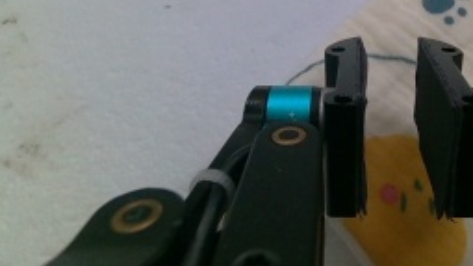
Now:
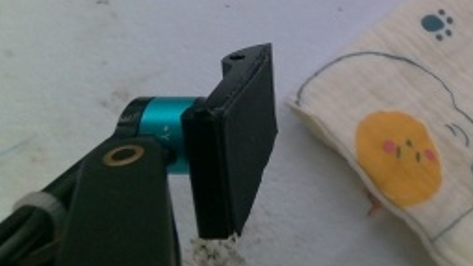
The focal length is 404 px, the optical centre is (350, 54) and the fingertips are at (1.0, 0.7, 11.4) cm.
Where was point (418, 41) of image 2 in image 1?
[419, 30]
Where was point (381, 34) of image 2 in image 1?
[366, 26]
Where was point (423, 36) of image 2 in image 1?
[426, 21]
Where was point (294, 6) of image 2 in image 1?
out of view
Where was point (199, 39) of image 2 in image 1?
[131, 58]
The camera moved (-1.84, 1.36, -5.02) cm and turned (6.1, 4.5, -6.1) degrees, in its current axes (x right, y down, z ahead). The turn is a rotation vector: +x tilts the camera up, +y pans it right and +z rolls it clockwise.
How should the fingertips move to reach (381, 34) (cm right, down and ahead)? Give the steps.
Same point in image 1: (366, 26)
Lens distortion: small
Without the rotation = (366, 26) rotated by (-6.1, -4.5, 6.1) degrees = (335, 69)
Disparity in x = 335 − 381 = -46 px
Pixels from centre = 335 − 350 = -15 px
Depth = (focal length × move right − pixels from centre × move ahead) / disparity = (404 × (-1.84) − (-15) × (-5.02)) / (-46) = (-743.36 − 75.3) / (-46) = -818.66 / (-46) = 17.8 cm
Right of the camera = (x − centre x) × depth / focal length = (381 − 350) × 17.8 / 404 = 1.4 cm
Down from the camera = (y − centre y) × depth / focal length = (34 − 54) × 17.8 / 404 = -0.9 cm
From the fingertips = (right, down, depth) − fingertips = (1.4, -0.9, 17.8) − (1.0, 0.7, 11.4) = (0.4, -1.6, 6.4) cm
Would the fingertips close on that exact spot? no
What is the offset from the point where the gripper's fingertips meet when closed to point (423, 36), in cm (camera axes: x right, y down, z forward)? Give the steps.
Same point in image 1: (426, 21)
Lens distortion: small
Without the rotation = (426, 21) rotated by (-6.1, -4.5, 6.1) degrees = (394, 71)
Disparity in y = 71 − 36 = 35 px
Pixels from centre = 71 − 54 = 17 px
Depth = (focal length × move down − pixels from centre × move ahead) / disparity = (404 × 1.36 − 17 × (-5.02)) / 35 = (549.44 − (-85.34)) / 35 = 634.78 / 35 = 18.1 cm
Right of the camera = (x − centre x) × depth / focal length = (423 − 350) × 18.1 / 404 = 3.3 cm
Down from the camera = (y − centre y) × depth / focal length = (36 − 54) × 18.1 / 404 = -0.8 cm
From the fingertips = (right, down, depth) − fingertips = (3.3, -0.8, 18.1) − (1.0, 0.7, 11.4) = (2.3, -1.5, 6.7) cm
Would the fingertips close on that exact spot? no
